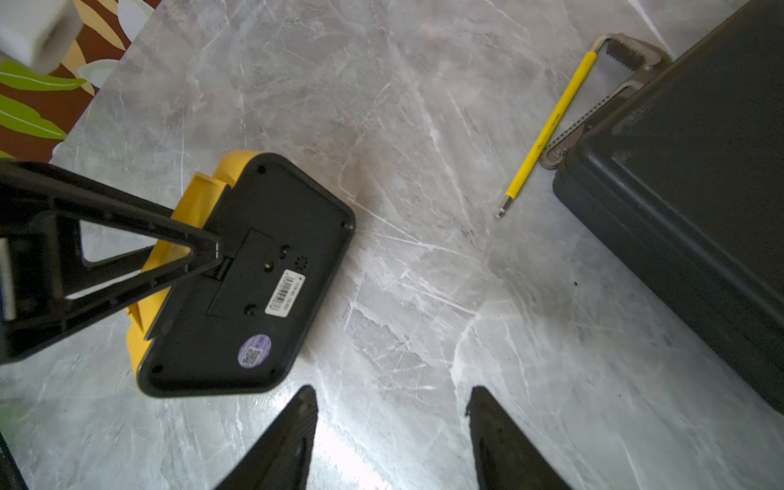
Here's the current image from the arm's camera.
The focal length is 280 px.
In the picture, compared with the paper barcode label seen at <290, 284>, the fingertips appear lower.
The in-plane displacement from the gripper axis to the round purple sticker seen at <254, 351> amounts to 104 millimetres left and 73 millimetres down.
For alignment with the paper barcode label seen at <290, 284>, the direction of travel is left.
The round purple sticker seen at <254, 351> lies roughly 155 millimetres from the fingertips.
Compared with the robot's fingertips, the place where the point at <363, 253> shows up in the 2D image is higher.
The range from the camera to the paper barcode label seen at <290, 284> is 216 millimetres.
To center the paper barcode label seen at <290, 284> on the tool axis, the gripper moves 80 millimetres left and 35 millimetres down.
